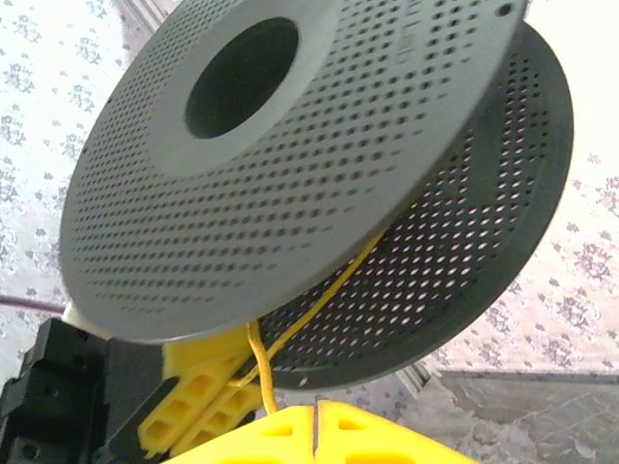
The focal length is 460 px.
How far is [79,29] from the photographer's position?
2.535 ft

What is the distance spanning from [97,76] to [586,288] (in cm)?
78.1

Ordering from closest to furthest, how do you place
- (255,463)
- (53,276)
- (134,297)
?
(255,463), (134,297), (53,276)

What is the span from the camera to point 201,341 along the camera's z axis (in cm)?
17.7

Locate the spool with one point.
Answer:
(308, 146)

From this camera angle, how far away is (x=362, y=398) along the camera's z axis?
838mm

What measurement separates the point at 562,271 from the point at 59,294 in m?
0.67

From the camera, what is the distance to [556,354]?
623 mm

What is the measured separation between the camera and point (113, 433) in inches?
6.61

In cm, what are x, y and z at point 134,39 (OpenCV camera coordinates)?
(-30.4, -33.4, 81.2)

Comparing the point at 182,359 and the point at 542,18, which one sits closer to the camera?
the point at 182,359

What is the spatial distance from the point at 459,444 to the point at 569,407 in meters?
0.16

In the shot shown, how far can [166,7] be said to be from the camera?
0.83 metres

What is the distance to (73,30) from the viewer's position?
76.8 centimetres

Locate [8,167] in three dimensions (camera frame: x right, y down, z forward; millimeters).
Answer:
(-438, -94, 672)

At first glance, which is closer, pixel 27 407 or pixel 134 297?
pixel 134 297

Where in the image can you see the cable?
[263,365]

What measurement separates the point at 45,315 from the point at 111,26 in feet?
1.62

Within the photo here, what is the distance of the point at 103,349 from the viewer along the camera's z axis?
21.4 cm
